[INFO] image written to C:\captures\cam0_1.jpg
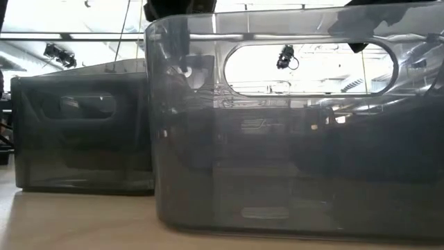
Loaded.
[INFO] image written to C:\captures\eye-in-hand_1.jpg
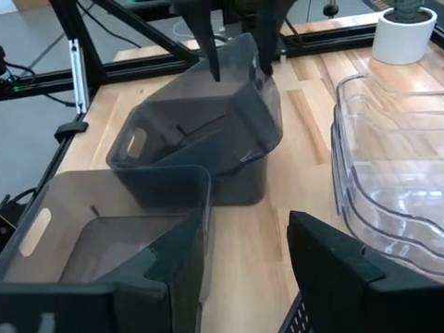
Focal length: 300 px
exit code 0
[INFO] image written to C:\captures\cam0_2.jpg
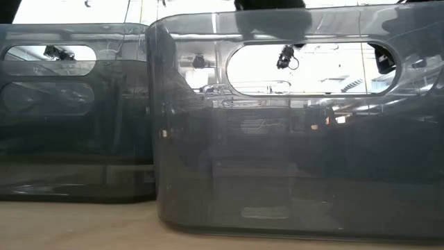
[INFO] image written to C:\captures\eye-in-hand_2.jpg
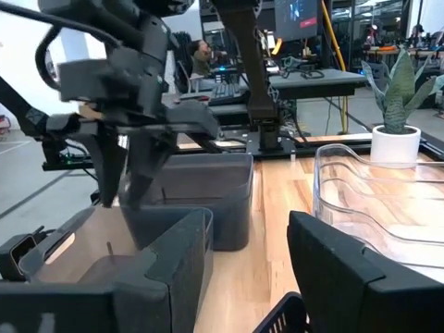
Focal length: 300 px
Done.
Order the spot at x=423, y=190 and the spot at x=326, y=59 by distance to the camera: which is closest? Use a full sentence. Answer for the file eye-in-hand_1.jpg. The spot at x=423, y=190 and the spot at x=326, y=59 differ in depth, and the closer of them is the spot at x=423, y=190.
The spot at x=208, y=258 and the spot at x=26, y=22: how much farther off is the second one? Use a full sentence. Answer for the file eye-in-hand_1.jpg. How much farther the spot at x=26, y=22 is than the spot at x=208, y=258 from the camera: 146.9 in.
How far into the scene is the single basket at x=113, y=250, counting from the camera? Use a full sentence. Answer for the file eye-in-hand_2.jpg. The distance between the lens and the single basket at x=113, y=250 is 17.8 in.
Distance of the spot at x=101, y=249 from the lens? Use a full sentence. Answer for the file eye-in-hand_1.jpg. Along the camera's viewing axis, the spot at x=101, y=249 is 14.5 in out.
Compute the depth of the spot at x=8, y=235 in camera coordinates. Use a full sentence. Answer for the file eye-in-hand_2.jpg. In camera coordinates, the spot at x=8, y=235 has a depth of 90.8 in.
